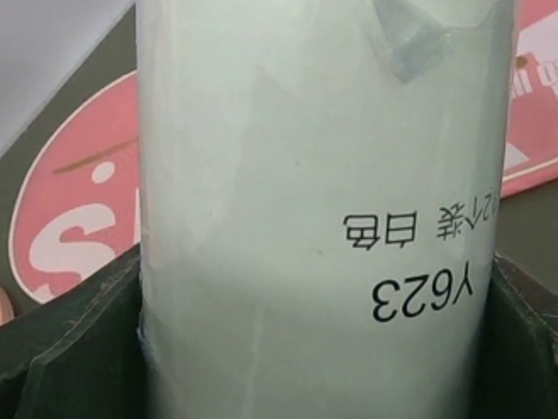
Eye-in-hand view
Prompt: distance camera the point at column 340, row 11
(1) 11.5 centimetres
(2) 7.3 centimetres
(3) 18.1 centimetres
Response: 2

Prompt: Under 4.1 centimetres from the camera, the point at column 465, row 190?
(1) Yes
(2) No
Response: 2

Prompt: How far does the camera sit from the point at column 553, row 333?
(1) 9.1 centimetres
(2) 4.4 centimetres
Response: 1

Prompt: What is the depth value of the point at column 365, row 231?
(1) 18.3 centimetres
(2) 8.4 centimetres
Response: 2

Prompt: Where along the depth axis is the point at column 368, row 168, counting from the camera?
(1) 13.2 centimetres
(2) 8.1 centimetres
(3) 3.0 centimetres
(4) 4.9 centimetres
Response: 2

Prompt: Is the camera more than 3.5 centimetres away from the point at column 333, row 309?
(1) No
(2) Yes
Response: 2

